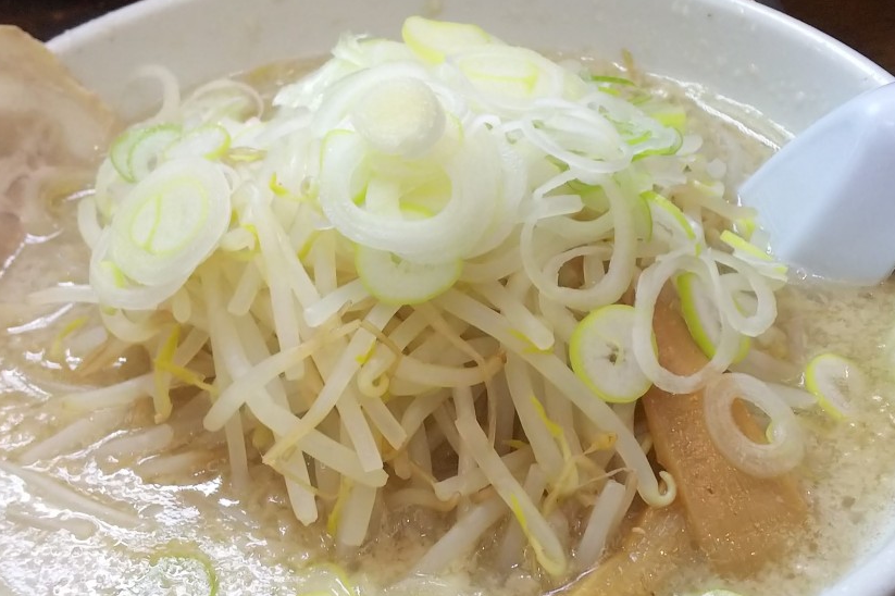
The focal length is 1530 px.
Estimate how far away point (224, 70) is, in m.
0.33
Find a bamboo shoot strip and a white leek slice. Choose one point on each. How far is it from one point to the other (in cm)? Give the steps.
Bamboo shoot strip: pixel (711, 480), depth ≈ 23.6 cm
White leek slice: pixel (170, 222), depth ≈ 25.5 cm
Gap in the image plane ≈ 9.6 cm
Depth gap = 25.5 - 23.6 = 1.9 cm
Straight-line distance = √(gap in the image plane² + depth gap²) = √(9.6² + 1.9²) = 9.8 cm
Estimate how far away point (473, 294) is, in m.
0.24
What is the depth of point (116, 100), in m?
0.31
